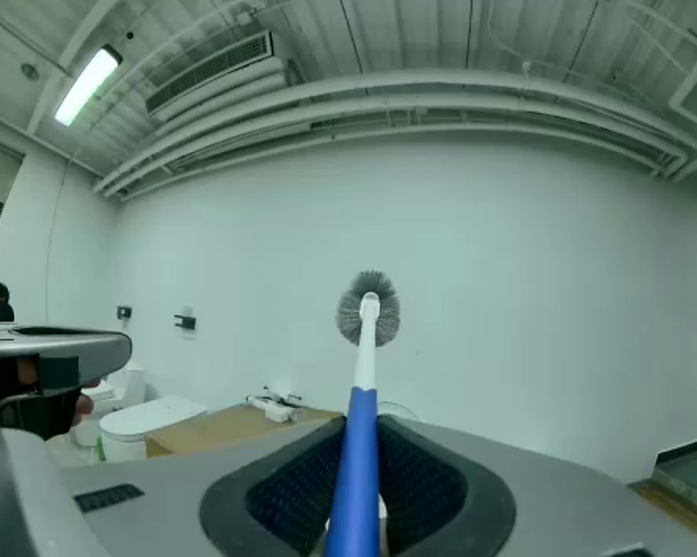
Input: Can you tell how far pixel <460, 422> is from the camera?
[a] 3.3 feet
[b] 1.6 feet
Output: a
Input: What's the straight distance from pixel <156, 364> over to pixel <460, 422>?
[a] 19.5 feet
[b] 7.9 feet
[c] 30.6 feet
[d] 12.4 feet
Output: b
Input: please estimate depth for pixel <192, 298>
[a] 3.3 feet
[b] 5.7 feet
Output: b
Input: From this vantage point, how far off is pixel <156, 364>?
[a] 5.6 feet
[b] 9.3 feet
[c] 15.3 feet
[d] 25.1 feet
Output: a
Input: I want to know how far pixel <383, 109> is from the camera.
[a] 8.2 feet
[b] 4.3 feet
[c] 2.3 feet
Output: b
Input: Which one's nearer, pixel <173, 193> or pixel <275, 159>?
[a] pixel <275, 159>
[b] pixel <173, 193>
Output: a
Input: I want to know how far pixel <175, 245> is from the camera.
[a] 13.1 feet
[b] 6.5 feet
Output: b
